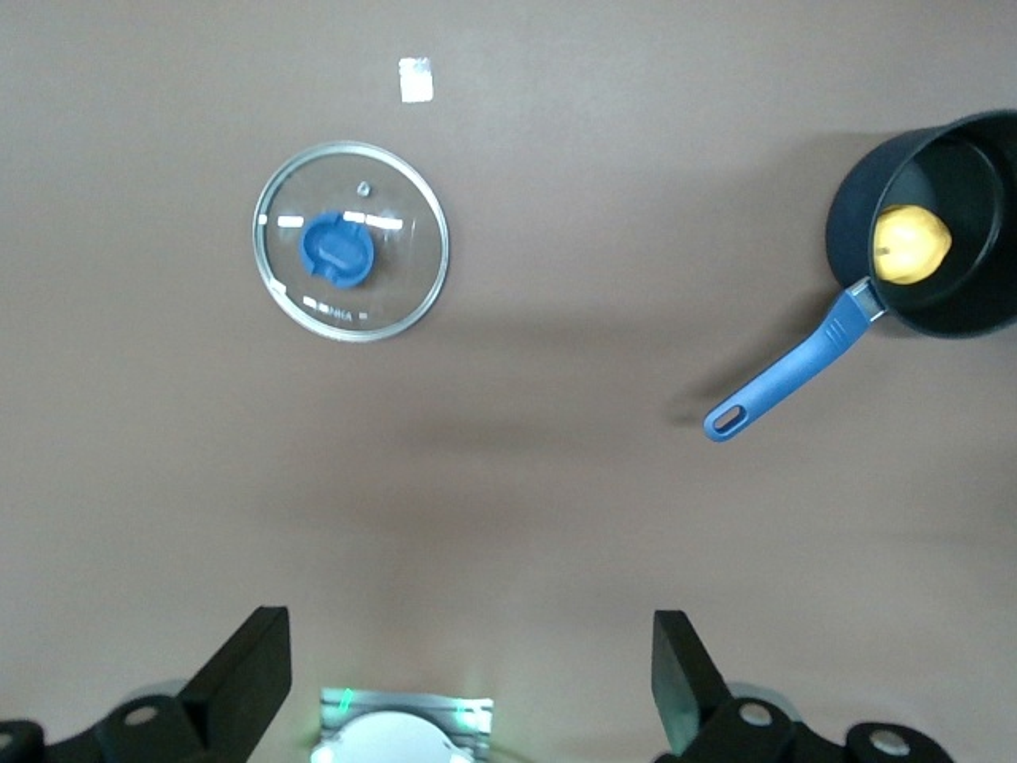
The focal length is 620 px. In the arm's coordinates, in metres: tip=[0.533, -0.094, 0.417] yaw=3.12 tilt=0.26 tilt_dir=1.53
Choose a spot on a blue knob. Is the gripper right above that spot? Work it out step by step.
Blue knob: pixel (337, 247)
Where the gripper would land: (503, 299)
Offset right in the image ≈ -0.130 m
Offset up in the image ≈ 0.056 m
Image right, in the arm's axes = (cos(yaw), sin(yaw)) = (cos(3.12), sin(3.12)) = (-1.000, 0.022)
Image up, in the arm's axes = (-sin(yaw), cos(yaw)) = (-0.022, -1.000)
Move = offset right * image right + offset up * image up = -0.130 * (-1.000, 0.022) + 0.056 * (-0.022, -1.000) = (0.129, -0.059) m
Goal = tip + move = (0.533, -0.094) + (0.129, -0.059) = (0.662, -0.153) m
Length of the move = sqrt(0.129^2 + (-0.059)^2) = 0.142 m
Lined up (within 0.02 m)? 0.142 >= 0.02, so no
